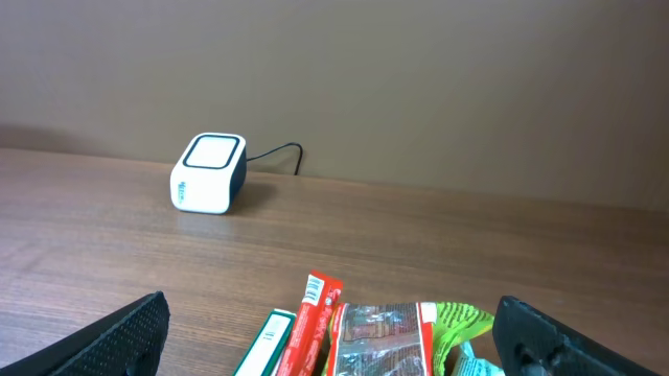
closer: the spot at (112, 16) or the spot at (73, 131):
the spot at (112, 16)
nearer item, the spot at (122, 237) vs the spot at (97, 147):
the spot at (122, 237)
the spot at (94, 66) depth estimate:
614 mm
the spot at (256, 257) observed depth:
415 mm
the spot at (399, 258) depth value:
428 mm
